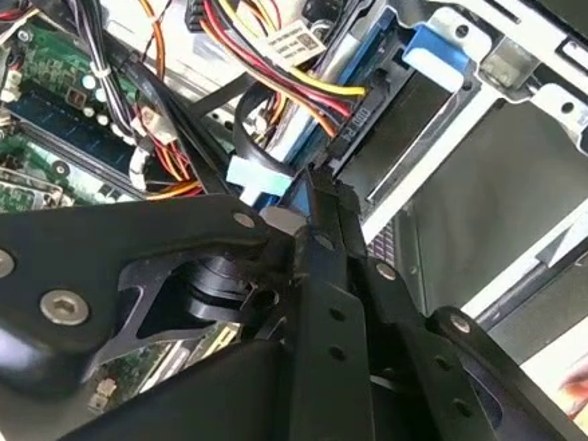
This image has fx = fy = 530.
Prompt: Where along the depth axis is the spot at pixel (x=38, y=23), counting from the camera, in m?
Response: 0.298

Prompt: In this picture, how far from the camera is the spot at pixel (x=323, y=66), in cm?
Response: 16.2

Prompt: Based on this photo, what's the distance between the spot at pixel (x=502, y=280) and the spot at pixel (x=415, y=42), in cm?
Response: 7.7

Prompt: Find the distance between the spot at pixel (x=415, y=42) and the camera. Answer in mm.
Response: 141

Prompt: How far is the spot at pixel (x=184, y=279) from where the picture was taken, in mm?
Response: 107

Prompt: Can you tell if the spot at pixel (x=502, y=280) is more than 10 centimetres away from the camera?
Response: yes

